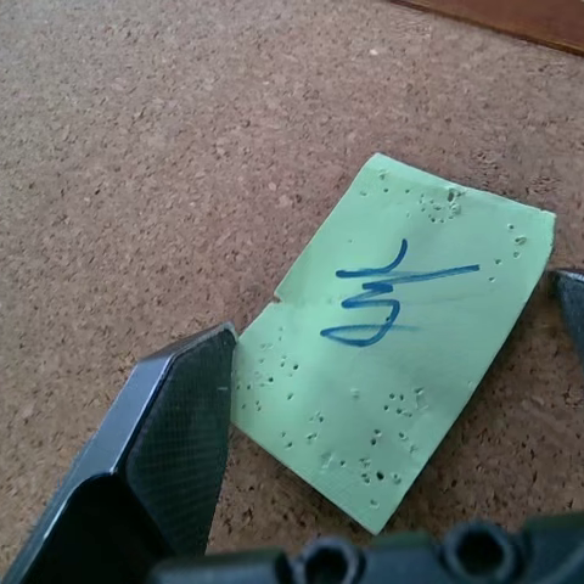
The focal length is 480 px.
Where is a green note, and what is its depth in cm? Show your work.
Position in the image: (393, 315)
Edge pixels: (289, 466), (473, 190)
Span in the image = sqrt((473 - 289)^2 + (466 - 190)^2) = 332 px
True span ≈ 7.7 cm
Depth = focal length * true span / span in the image = 480 * 7.7 / 332 = 11.1 cm
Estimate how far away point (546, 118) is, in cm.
12.7
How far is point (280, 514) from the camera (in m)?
0.100
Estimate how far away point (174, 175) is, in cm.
14.7
